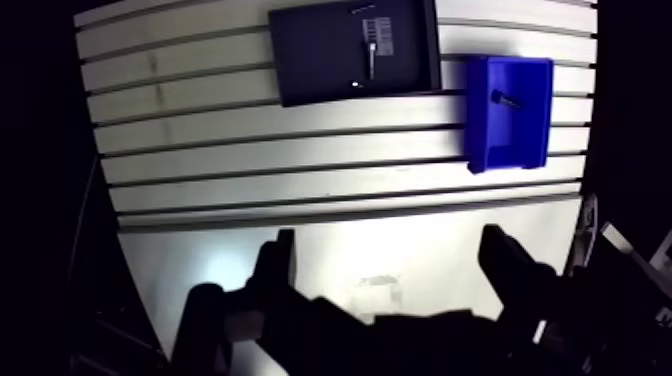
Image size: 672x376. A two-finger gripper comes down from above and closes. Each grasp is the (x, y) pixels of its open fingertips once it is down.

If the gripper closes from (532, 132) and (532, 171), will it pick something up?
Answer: No

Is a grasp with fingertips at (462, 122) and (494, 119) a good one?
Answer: Yes

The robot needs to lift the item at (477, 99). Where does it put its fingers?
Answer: [[496, 80], [496, 113]]

